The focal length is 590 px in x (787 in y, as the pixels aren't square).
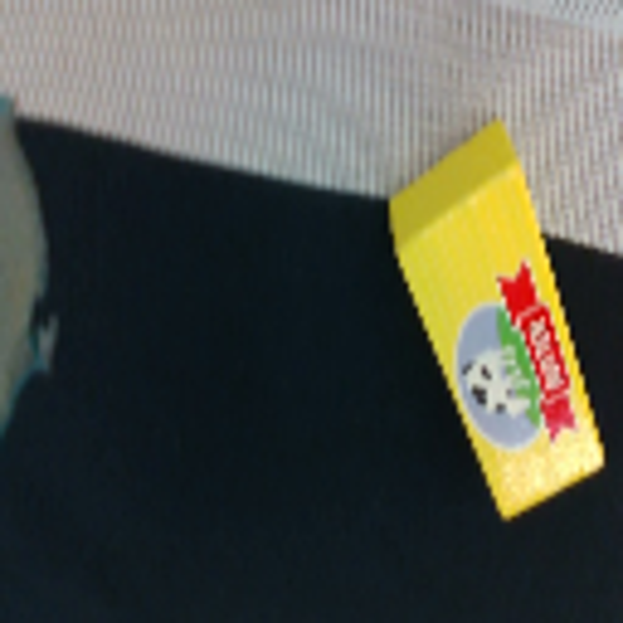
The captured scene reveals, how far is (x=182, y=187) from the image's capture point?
0.536 feet

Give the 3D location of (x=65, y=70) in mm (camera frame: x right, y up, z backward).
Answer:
(-59, 45, -145)

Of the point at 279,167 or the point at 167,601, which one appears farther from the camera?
the point at 167,601

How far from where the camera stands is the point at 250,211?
0.17 m

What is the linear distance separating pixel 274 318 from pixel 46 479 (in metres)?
0.09

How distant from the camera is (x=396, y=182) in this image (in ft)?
0.52

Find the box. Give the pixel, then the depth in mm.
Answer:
(498, 352), 168 mm

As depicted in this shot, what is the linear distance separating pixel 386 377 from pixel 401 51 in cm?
7.8

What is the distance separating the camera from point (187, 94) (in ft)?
0.48

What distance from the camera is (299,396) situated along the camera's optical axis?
19.3cm

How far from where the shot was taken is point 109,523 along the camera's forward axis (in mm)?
215

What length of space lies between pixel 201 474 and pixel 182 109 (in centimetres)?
9.8

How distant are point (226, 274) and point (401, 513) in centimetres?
9.3

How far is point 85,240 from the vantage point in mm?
171

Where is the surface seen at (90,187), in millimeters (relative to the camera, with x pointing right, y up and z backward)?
(-61, 27, -164)

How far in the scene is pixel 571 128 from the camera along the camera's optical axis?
0.512 ft

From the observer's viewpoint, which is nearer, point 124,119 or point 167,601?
point 124,119
